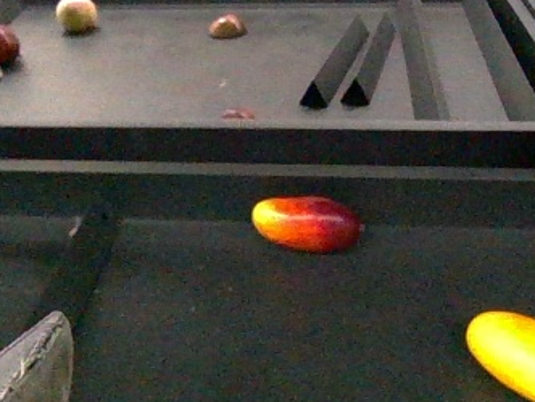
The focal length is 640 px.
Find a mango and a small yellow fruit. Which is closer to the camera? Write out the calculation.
Mango: at (316, 225), depth: about 74.9 cm
Small yellow fruit: at (516, 349), depth: about 56.8 cm
Comparison: 56.8 < 74.9
Closer: small yellow fruit
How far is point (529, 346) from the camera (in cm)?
56.8
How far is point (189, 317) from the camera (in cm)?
68.3
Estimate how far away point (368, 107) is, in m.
1.07
